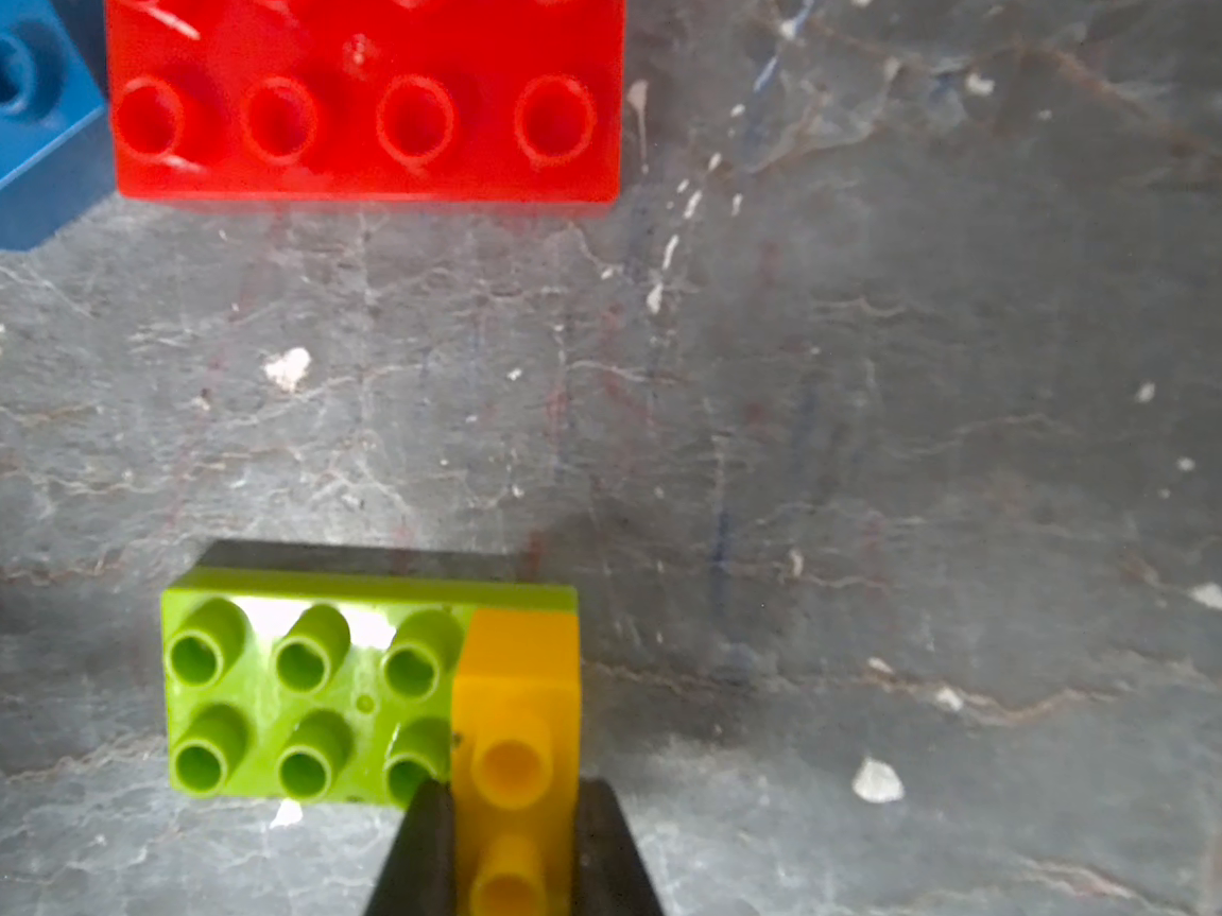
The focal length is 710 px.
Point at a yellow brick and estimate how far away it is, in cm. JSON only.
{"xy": [516, 698], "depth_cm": 8.5}
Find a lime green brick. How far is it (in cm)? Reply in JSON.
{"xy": [311, 667], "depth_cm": 10.5}
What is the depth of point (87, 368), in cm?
10.9
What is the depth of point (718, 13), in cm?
9.6
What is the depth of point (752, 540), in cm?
10.6
